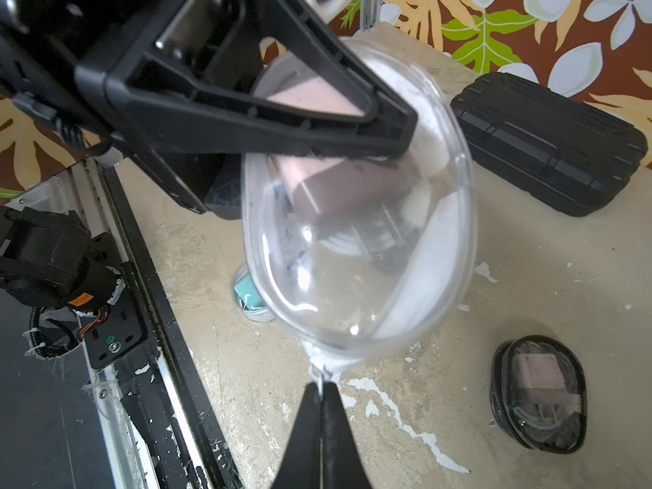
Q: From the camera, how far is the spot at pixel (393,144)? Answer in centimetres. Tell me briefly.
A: Looks like 8 cm.
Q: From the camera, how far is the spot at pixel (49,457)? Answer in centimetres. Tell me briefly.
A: Looks like 31 cm.
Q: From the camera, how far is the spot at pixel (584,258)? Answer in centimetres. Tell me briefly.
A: Looks like 38 cm.
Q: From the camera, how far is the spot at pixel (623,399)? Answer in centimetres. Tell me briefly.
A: Looks like 31 cm.
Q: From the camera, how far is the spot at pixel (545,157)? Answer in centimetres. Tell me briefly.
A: Looks like 38 cm.
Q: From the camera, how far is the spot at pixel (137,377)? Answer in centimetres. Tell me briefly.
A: Looks like 34 cm.
